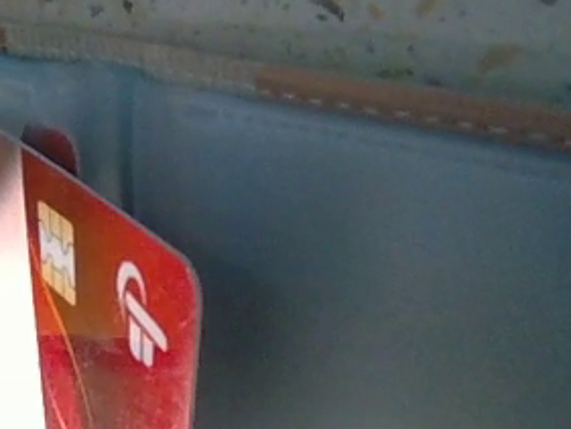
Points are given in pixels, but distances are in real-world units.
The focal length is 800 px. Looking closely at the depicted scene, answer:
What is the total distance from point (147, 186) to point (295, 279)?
2.4 centimetres

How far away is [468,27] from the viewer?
0.08m

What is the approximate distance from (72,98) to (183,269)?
3.8cm

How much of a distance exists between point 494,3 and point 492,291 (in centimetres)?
2.8

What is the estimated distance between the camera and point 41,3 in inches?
4.15

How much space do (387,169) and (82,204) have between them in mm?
36

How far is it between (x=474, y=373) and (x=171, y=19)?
0.05 m

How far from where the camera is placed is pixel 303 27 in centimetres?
8.7

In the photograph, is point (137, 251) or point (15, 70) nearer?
point (137, 251)

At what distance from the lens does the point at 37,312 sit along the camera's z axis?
112 millimetres

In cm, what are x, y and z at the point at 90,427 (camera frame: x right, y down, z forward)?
(-2.6, 2.9, 10.3)

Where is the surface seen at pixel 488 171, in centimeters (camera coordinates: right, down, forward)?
(1.9, -0.4, 8.1)

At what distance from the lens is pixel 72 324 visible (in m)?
0.10

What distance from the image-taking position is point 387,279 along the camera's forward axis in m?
0.09

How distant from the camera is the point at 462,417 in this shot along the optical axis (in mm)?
90

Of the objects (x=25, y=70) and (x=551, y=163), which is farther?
(x=25, y=70)

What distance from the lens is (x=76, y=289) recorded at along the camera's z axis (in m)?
0.10

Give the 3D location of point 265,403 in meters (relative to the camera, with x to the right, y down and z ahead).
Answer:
(-0.003, 0.025, 0.104)

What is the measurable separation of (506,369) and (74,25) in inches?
2.65

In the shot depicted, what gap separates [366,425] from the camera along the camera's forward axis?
97 mm

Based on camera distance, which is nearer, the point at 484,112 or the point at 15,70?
the point at 484,112
